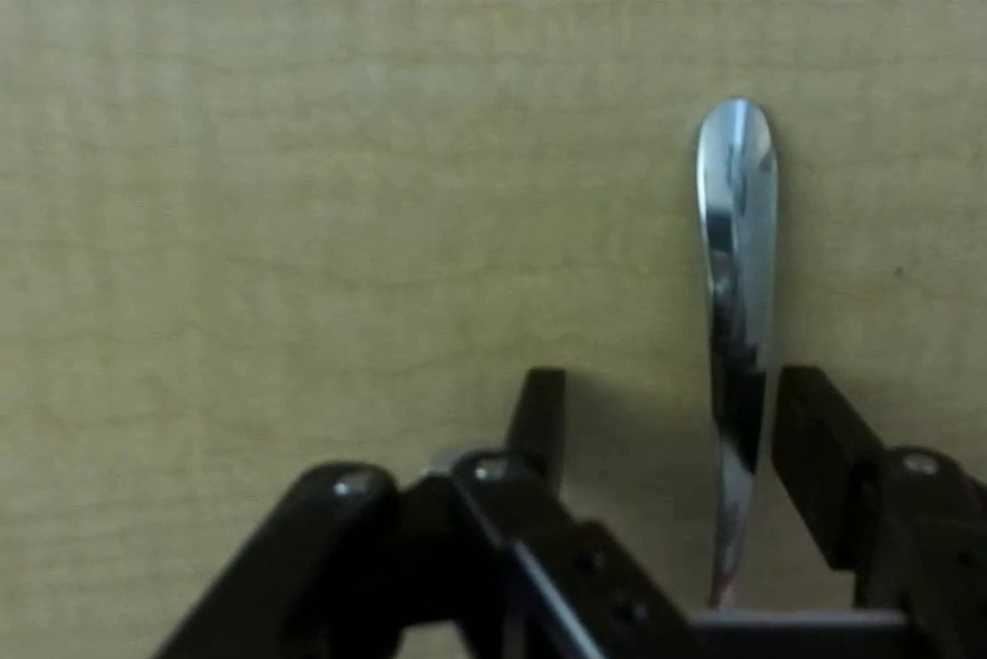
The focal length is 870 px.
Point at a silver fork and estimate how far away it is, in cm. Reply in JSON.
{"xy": [736, 154], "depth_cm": 15.4}
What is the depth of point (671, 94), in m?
0.153
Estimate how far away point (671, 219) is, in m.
0.160
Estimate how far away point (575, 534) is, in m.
0.102
